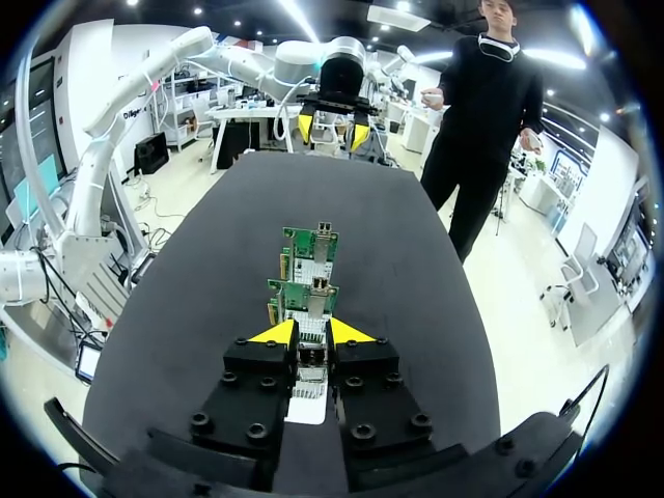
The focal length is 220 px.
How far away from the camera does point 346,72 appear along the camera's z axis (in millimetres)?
261

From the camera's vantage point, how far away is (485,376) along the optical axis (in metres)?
0.234

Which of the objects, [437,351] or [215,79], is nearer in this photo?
[437,351]

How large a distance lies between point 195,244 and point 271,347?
0.420m

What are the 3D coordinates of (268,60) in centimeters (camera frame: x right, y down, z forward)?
(-13.8, -48.2, 42.0)

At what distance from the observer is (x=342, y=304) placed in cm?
34.5

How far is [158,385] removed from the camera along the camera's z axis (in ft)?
0.656

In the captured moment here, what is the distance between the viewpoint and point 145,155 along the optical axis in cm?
223.0

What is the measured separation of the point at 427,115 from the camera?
286.7 centimetres

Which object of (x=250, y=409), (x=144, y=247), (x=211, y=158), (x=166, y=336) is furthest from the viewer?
(x=211, y=158)

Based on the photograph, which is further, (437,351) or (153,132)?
(153,132)

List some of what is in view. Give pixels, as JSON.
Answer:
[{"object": "module", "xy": [309, 359]}]

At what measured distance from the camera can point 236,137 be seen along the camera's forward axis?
2.276 metres

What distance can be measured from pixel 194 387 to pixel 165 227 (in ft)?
6.118

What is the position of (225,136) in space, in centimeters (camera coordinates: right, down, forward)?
(-113.2, -127.1, 223.6)

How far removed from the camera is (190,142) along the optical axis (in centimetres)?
335.0

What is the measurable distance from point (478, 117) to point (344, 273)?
891mm

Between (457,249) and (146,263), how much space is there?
1.629 m
